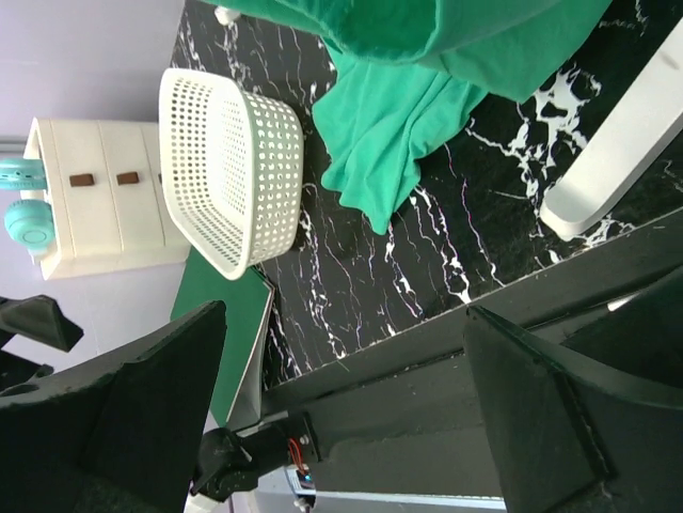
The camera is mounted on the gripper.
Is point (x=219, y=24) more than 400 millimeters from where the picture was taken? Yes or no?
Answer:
yes
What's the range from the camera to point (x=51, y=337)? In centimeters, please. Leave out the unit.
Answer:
32.9
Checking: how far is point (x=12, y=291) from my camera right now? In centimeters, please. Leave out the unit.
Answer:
81.4
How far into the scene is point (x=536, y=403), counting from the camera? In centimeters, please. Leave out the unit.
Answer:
9.0
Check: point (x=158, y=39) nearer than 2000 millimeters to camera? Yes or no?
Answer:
yes
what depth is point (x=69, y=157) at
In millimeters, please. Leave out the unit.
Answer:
756
